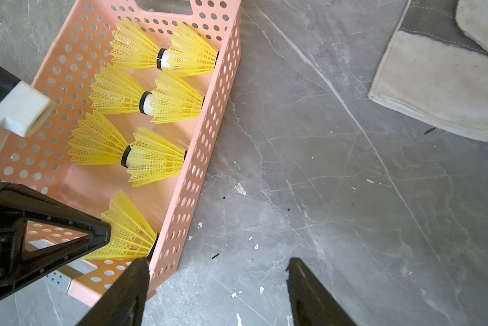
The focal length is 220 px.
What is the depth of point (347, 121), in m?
0.25
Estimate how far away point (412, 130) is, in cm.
23.0
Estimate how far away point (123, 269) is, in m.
0.21
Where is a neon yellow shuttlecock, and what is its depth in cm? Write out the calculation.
Position in the image: (194, 54)
Opposite edges: (176, 73), (203, 38)
Size in pixels = sqrt((203 - 176)^2 + (73 - 38)^2) = 44 px
Physical size: about 5.2 cm
Depth = focal length * physical size / size in pixels = 220 * 5.2 / 44 = 26.0 cm
